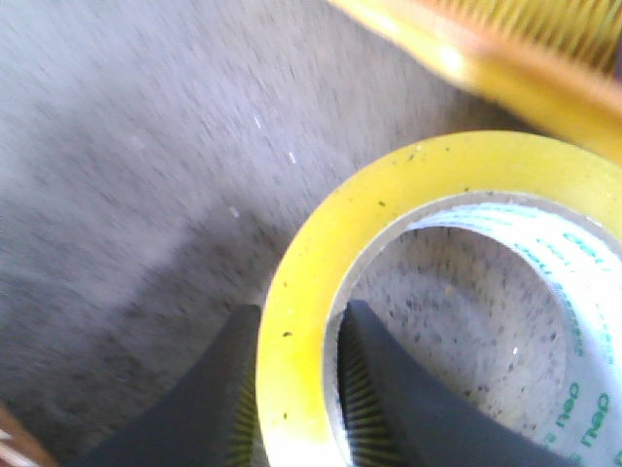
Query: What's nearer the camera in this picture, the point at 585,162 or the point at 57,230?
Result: the point at 585,162
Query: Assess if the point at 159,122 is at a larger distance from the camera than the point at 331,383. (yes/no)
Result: yes
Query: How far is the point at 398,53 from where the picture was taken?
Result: 24 centimetres
